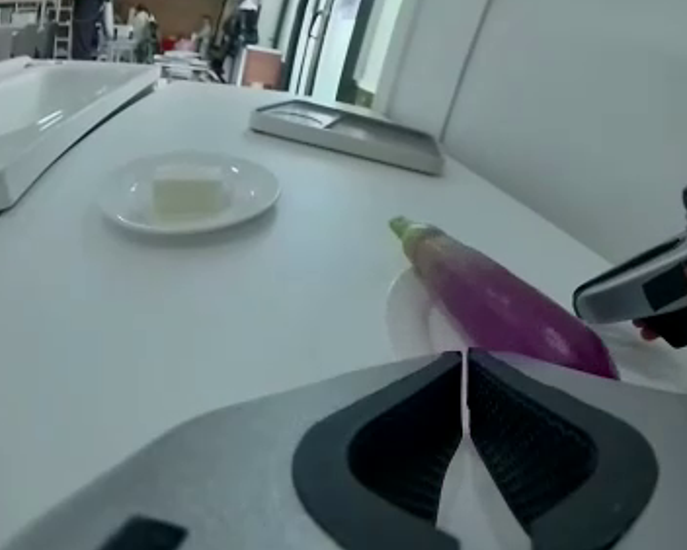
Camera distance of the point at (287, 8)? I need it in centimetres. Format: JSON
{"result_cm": 316.7}
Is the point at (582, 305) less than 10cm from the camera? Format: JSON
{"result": false}
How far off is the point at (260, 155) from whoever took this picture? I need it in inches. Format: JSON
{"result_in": 14.8}
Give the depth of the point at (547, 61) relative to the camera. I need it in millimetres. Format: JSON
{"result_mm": 398}
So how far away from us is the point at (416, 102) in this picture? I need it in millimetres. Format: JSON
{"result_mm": 799}
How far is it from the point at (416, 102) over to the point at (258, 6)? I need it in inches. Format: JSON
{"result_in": 158.4}
